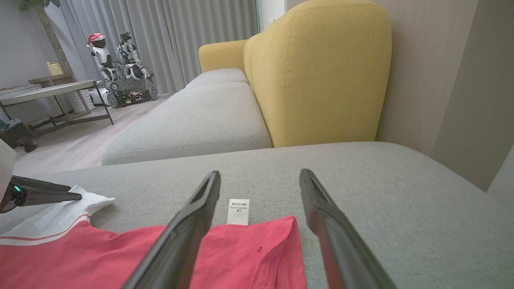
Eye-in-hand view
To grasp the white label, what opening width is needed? The breadth of the white label is about 0.026m.
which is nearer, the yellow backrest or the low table From the camera's viewpoint, the closer of the yellow backrest and the low table is the yellow backrest.
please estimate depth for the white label From the lens, the white label is about 0.246m away.
